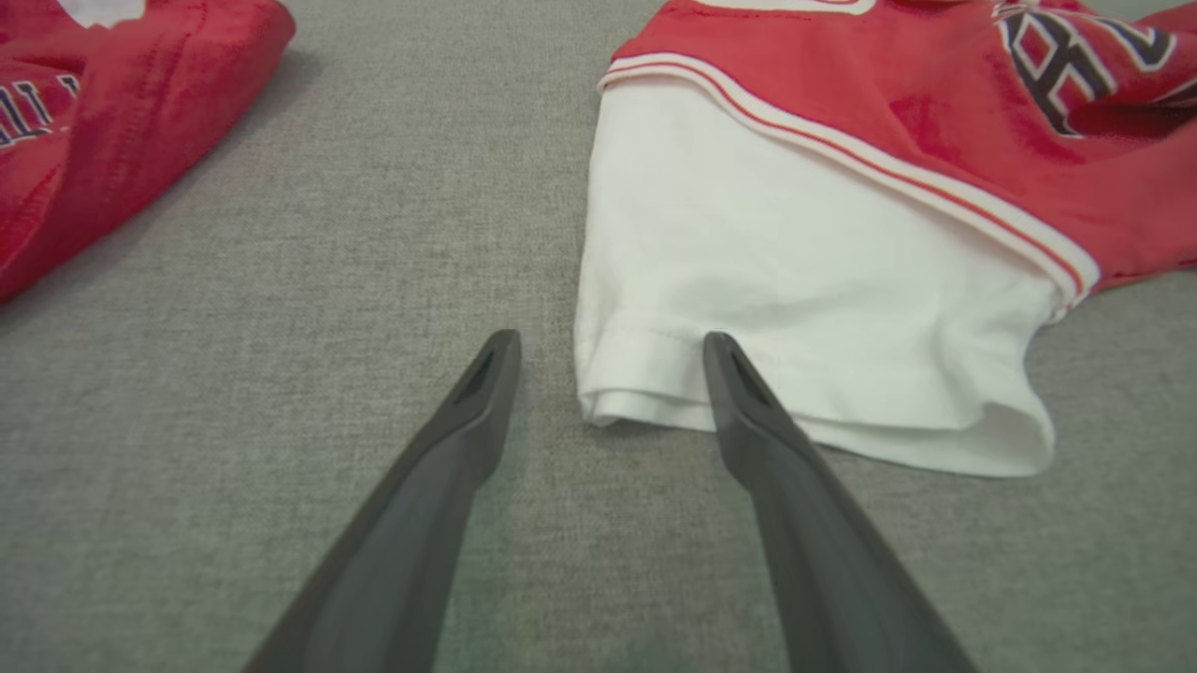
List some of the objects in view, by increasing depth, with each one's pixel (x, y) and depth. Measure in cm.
red and white jersey: [886, 203]; 12.7 cm
red fabric garment: [1067, 131]; 15.6 cm

